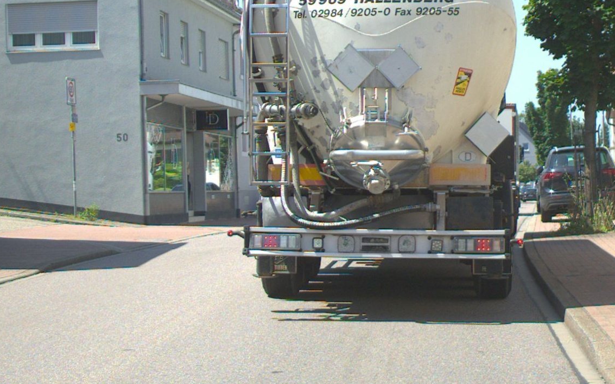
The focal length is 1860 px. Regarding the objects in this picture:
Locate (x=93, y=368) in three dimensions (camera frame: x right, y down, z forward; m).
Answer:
(-1.50, 1.23, 13.06)

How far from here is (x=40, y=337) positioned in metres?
15.7

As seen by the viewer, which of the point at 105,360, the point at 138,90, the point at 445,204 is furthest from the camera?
the point at 138,90

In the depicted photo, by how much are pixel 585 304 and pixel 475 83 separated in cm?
240

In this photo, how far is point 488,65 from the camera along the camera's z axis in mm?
16171

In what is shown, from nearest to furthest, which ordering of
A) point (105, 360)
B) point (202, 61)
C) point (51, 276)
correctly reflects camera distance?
point (105, 360)
point (51, 276)
point (202, 61)

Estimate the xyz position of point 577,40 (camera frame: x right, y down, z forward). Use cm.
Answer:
(445, -247, 3058)

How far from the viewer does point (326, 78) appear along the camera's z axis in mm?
16146

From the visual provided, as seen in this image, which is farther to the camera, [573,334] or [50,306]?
[50,306]

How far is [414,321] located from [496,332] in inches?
52.7

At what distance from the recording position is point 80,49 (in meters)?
48.4

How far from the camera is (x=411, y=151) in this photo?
16.0 metres

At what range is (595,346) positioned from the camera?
1449 centimetres

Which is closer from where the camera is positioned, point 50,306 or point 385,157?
point 385,157

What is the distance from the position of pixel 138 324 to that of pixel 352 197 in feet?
7.23

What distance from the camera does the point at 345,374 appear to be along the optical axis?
12.7m

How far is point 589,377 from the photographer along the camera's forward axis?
495 inches

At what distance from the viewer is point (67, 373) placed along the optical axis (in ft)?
42.2

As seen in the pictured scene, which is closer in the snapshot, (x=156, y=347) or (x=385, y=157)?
(x=156, y=347)

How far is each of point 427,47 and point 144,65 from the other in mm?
32659

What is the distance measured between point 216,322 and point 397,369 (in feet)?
11.7

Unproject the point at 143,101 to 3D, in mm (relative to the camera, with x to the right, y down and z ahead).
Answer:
(-4244, -2325, 48105)

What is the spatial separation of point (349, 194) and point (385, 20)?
1667 mm
